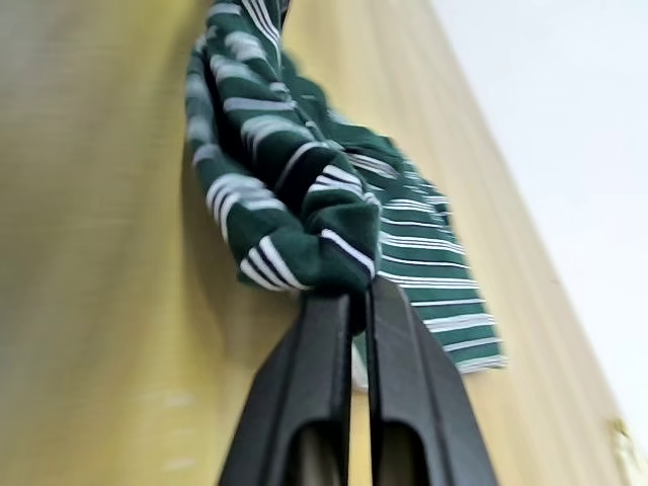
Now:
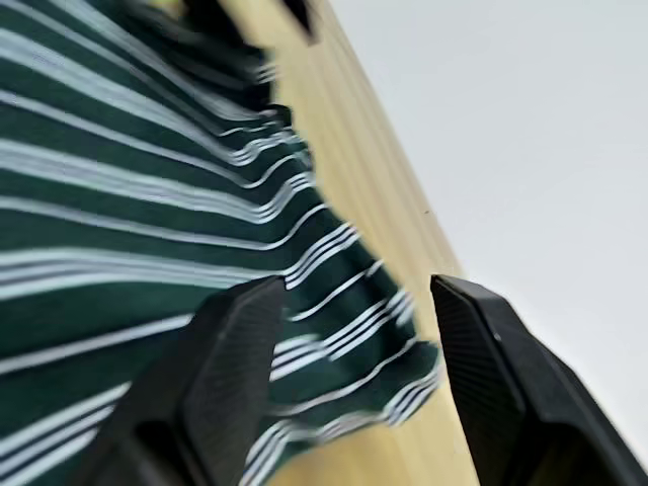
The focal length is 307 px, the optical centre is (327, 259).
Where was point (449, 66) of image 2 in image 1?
[594, 155]
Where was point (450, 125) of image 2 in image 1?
[594, 204]
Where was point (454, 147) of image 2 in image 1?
[599, 223]
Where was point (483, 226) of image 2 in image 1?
[630, 299]
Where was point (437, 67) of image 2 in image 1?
[583, 156]
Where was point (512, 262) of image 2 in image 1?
out of view
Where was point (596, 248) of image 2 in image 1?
out of view
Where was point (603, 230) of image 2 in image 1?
out of view
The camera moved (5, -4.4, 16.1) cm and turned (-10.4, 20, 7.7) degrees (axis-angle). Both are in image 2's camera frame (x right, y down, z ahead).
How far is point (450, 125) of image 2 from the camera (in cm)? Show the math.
Match in image 1: (594, 204)
Lens distortion: small
With the camera's turn undone = (594, 204) rotated by (10.4, -20, -7.7) degrees = (442, 136)
Parallax in y = 136 − 125 = 11 px
Pixels from centre = 136 − 259 = -123 px
Depth = (focal length × move down − pixels from centre × move ahead) / parallax = (307 × (-4.4) − (-123) × 16.1) / 11 = (-1350.8 − (-1980.3)) / 11 = 629.5 / 11 = 57.2 cm
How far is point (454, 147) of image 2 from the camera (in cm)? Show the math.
Match in image 1: (599, 223)
Lens distortion: small
With the camera's turn undone = (599, 223) rotated by (10.4, -20, -7.7) degrees = (446, 153)
Parallax in x = 446 − 454 = -8 px, too small to triangulate
Estimated depth ≈ 56.4 cm
